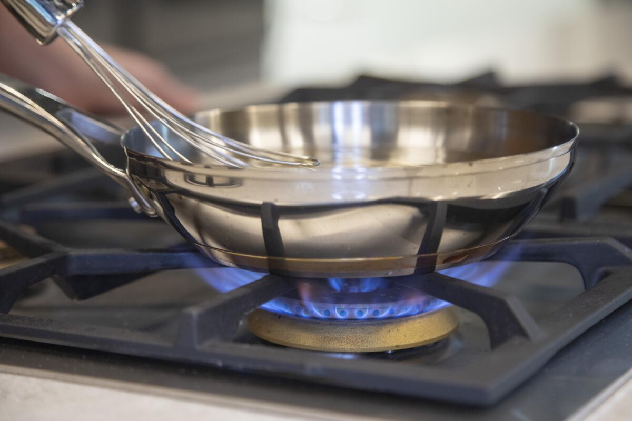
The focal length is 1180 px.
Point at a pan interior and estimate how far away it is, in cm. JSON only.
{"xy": [376, 132], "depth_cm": 63.1}
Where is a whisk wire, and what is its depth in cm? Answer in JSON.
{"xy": [167, 111], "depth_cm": 54.5}
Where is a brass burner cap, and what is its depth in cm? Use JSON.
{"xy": [354, 332], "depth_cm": 49.8}
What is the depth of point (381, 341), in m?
0.497
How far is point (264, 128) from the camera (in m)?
0.627
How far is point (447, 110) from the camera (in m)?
0.619
